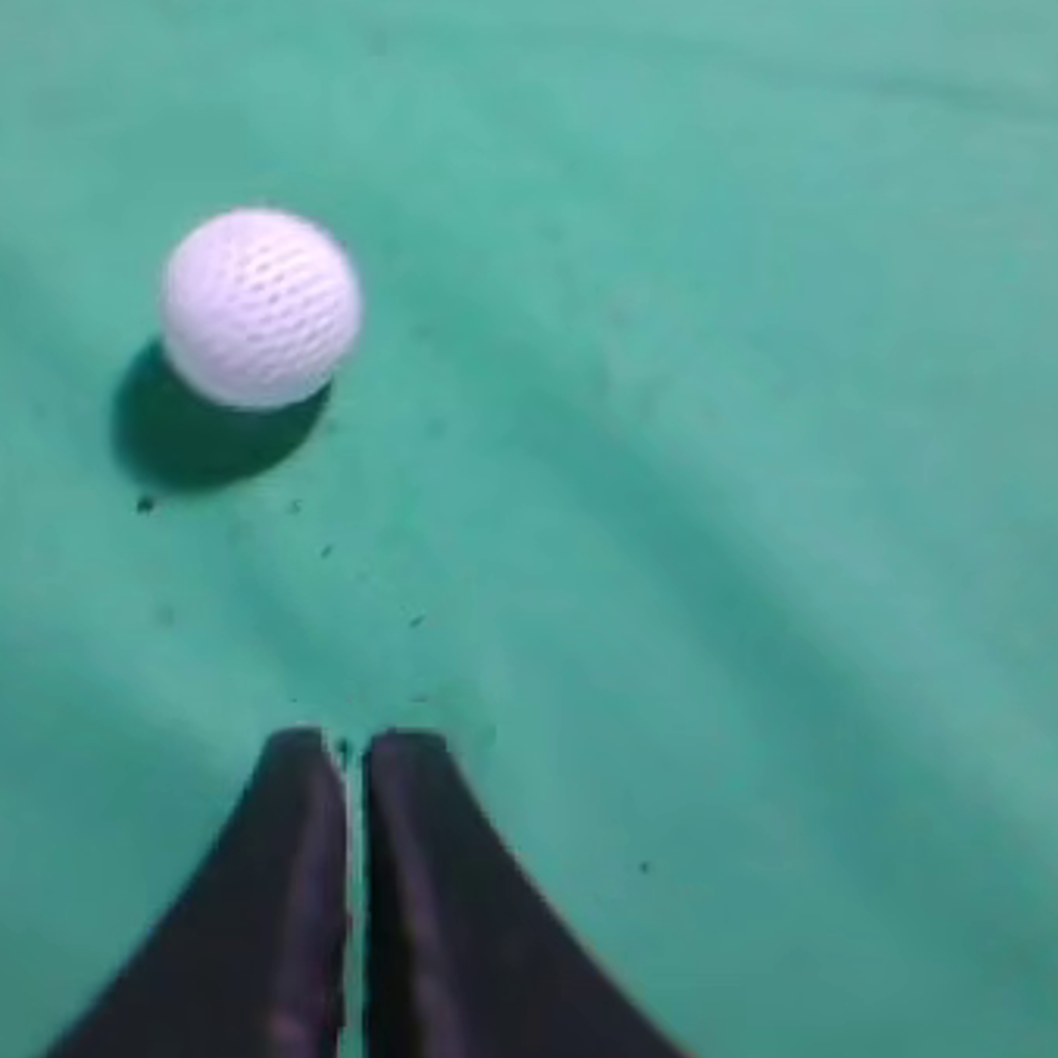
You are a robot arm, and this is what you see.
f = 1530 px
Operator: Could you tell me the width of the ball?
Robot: Around 3.9 cm.
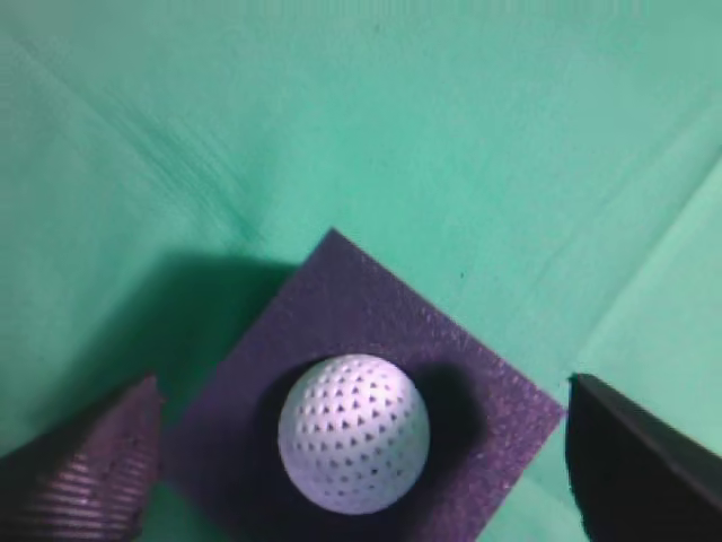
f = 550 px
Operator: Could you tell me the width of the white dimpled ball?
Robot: Around 4.0 cm.
